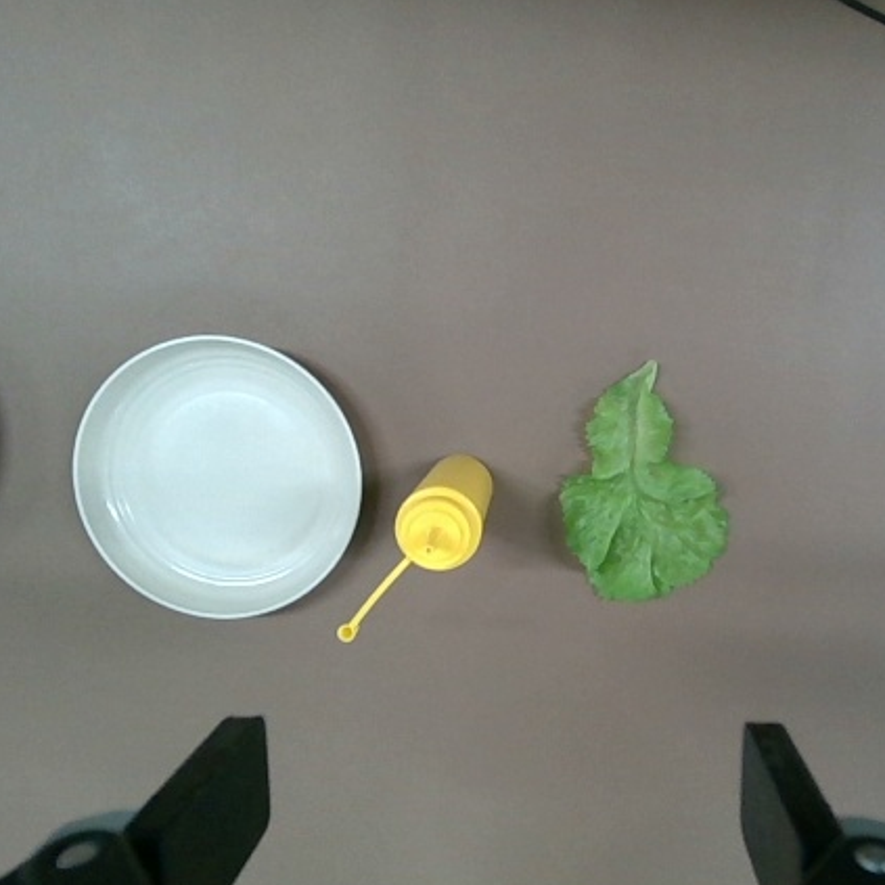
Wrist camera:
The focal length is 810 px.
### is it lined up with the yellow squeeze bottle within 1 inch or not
No.

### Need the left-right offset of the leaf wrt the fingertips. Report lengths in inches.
Right: 2.9 inches.

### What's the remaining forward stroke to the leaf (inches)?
16.2 inches.

